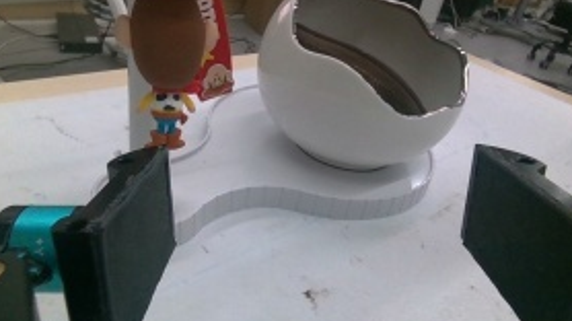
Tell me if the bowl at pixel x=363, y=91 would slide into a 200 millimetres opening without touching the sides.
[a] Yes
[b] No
a
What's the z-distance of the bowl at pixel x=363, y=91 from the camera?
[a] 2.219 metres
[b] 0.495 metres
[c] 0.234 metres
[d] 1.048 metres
c
